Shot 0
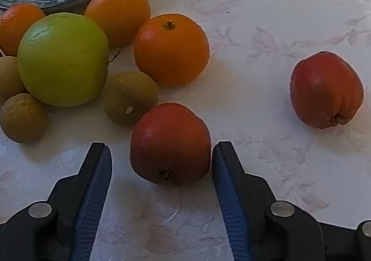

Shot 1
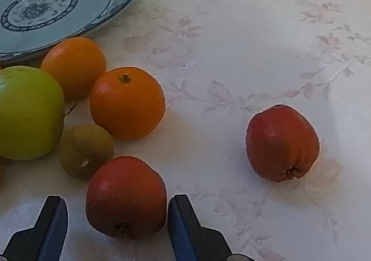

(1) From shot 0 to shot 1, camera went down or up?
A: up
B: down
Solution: A
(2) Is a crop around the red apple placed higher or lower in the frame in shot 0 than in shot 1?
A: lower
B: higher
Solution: B
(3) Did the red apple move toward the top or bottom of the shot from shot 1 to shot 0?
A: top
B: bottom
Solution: A
